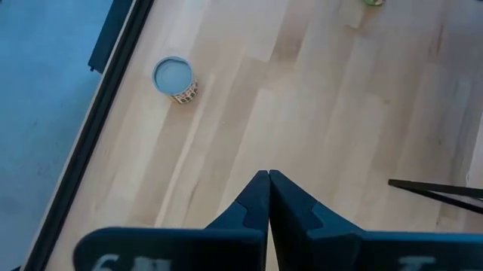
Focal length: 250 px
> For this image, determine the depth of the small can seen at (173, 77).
Approximately 391 mm.
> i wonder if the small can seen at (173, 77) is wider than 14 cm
No.
